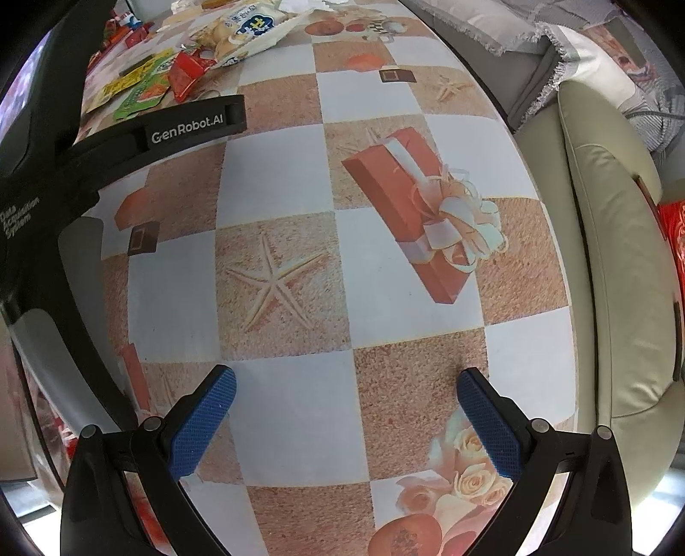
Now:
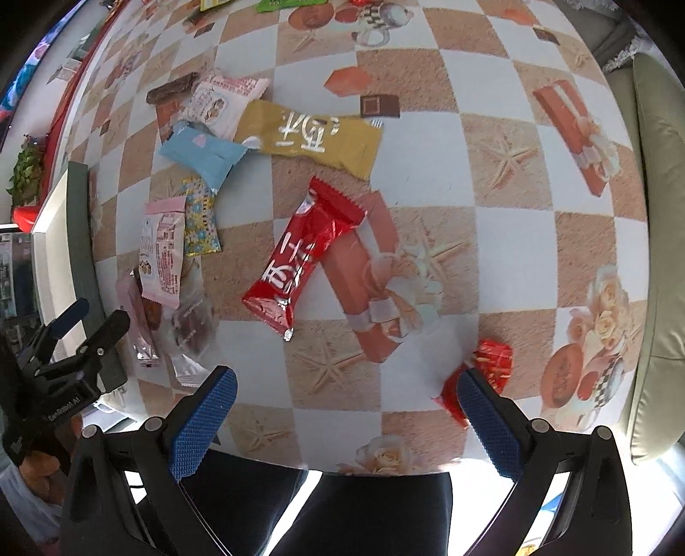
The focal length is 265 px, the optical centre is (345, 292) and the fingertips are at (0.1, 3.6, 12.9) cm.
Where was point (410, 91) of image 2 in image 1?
[176, 210]
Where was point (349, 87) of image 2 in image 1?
[130, 216]
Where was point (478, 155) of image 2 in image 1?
[228, 288]
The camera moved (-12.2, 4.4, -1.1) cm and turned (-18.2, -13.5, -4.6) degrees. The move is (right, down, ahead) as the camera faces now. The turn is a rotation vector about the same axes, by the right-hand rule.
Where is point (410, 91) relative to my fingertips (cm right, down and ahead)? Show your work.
Same point in image 1: (176, 210)
Lens distortion: too large to triangulate
Estimated depth ≈ 15.2 cm
Right of the camera ≈ 4.9 cm
Down from the camera ≈ -15.1 cm
Offset = (right, down, depth) − fingertips = (4.9, -15.1, 15.2) − (0.1, 3.6, 12.9) = (4.8, -18.7, 2.3) cm
Between the fingers? no
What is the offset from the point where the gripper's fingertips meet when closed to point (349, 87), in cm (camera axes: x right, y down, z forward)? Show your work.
Same point in image 1: (130, 216)
Lens distortion: too large to triangulate
Estimated depth ≈ 15.9 cm
Right of the camera ≈ 0.4 cm
Down from the camera ≈ -15.8 cm
Offset = (right, down, depth) − fingertips = (0.4, -15.8, 15.9) − (0.1, 3.6, 12.9) = (0.3, -19.4, 3.0) cm
Between the fingers? no
